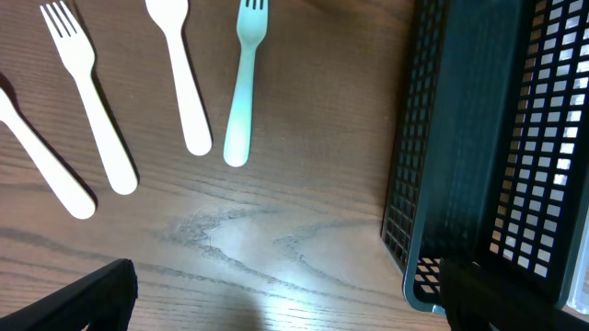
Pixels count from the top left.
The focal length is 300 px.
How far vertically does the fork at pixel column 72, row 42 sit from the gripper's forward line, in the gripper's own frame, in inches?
2.2 inches up.
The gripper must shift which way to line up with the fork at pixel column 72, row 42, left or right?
Left.
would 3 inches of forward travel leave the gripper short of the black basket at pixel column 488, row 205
Yes.
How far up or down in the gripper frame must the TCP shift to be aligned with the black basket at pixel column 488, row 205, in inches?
3.6 inches down.
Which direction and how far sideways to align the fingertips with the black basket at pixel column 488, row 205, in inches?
7.4 inches right.
